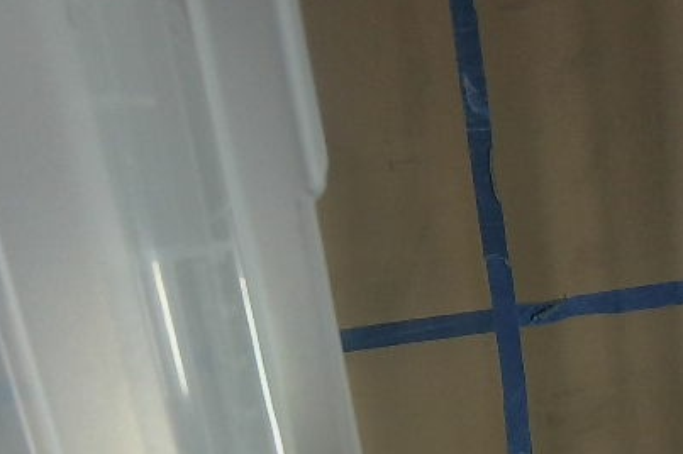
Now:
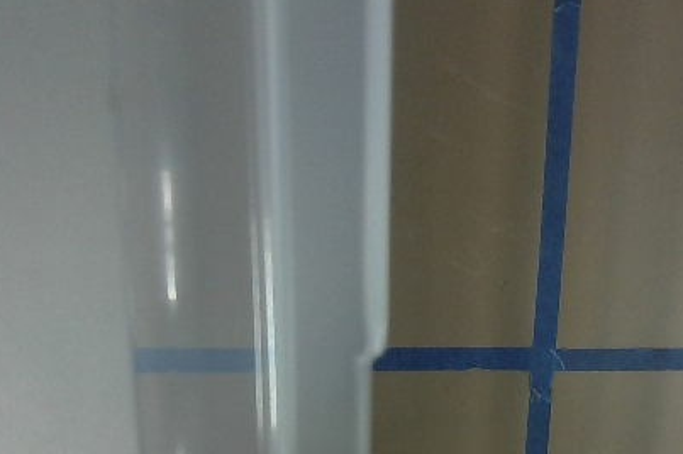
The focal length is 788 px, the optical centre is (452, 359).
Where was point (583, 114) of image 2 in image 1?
out of view
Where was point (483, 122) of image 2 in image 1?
out of view
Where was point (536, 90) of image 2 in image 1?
out of view
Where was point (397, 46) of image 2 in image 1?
out of view
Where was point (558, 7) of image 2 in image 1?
out of view
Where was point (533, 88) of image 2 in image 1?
out of view
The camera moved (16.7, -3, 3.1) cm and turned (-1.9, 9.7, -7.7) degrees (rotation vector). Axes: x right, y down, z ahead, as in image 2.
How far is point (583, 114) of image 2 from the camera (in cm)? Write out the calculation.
In image 1: out of view, so can't triangulate
Estimated depth ≈ 30.0 cm
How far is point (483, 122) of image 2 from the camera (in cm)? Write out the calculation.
In image 1: out of view, so can't triangulate
Estimated depth ≈ 29.7 cm
